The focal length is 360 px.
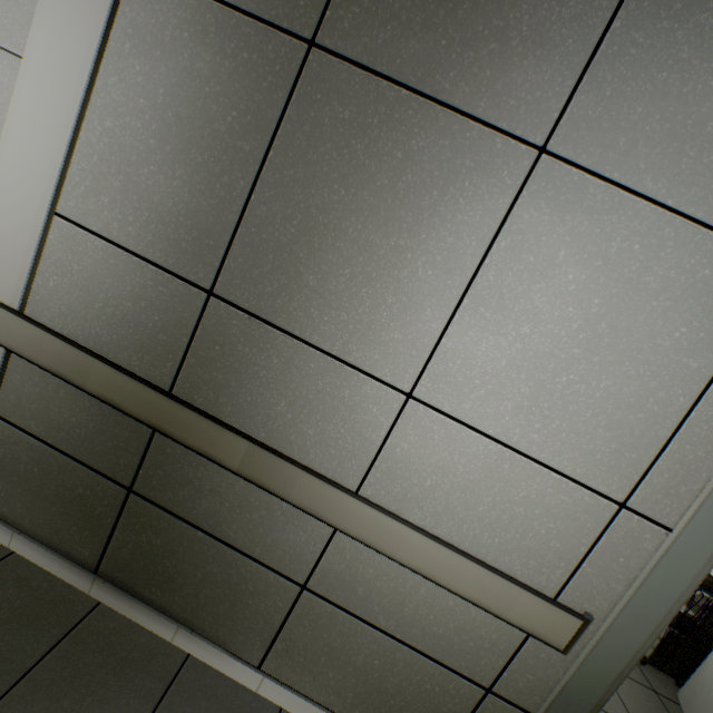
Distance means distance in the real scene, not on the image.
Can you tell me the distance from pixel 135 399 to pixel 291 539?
91 cm

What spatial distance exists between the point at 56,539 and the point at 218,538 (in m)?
0.85

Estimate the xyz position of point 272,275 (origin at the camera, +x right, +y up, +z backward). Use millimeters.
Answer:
(-339, 325, -1436)

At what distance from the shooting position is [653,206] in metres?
1.23

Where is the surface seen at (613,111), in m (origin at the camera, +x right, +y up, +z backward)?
(0.87, 0.83, -1.21)

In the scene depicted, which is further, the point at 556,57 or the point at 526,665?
the point at 526,665

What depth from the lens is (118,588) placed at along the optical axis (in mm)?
1726

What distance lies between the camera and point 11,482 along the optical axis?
1735 millimetres

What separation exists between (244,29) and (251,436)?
156cm

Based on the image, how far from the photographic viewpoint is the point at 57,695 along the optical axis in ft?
4.50

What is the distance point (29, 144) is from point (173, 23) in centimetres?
76

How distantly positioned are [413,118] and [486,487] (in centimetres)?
143

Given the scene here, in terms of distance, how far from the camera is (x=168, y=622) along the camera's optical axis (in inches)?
66.9

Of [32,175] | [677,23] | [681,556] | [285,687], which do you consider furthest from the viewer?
[285,687]

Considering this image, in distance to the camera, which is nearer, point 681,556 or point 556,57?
point 556,57

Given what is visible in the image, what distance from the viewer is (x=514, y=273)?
1318mm

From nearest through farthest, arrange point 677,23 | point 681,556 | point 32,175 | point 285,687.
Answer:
point 677,23 → point 681,556 → point 32,175 → point 285,687

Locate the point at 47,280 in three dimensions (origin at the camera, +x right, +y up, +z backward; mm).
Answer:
(-1360, 336, -1568)

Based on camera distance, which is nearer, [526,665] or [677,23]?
[677,23]

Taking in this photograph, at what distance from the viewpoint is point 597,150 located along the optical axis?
1.23 metres

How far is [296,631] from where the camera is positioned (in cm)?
164

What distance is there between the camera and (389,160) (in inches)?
52.1

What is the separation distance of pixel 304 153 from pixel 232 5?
23.3 inches
